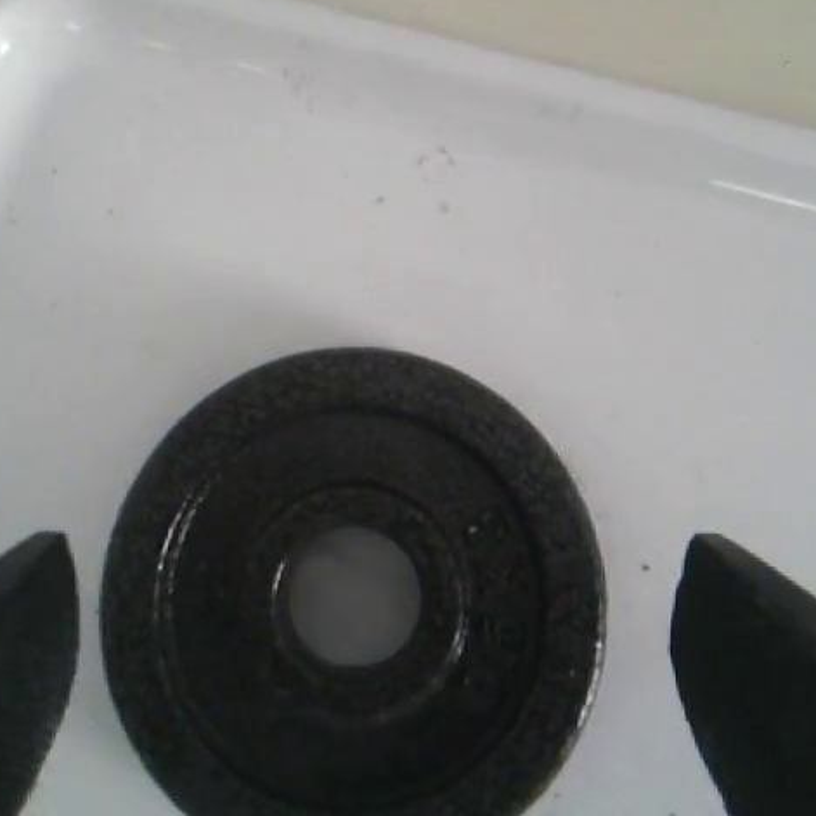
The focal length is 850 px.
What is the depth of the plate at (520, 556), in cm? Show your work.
Real size ≈ 8.8 cm
Opposite edges: (103, 582), (603, 582)
Size in the image = 603 - 103 = 500 px
Distance from the camera = focal length * real size / size in the image = 850 * 8.8 / 500 = 15.0 cm
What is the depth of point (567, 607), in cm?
14.3
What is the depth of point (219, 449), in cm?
15.8
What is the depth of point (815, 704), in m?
0.09
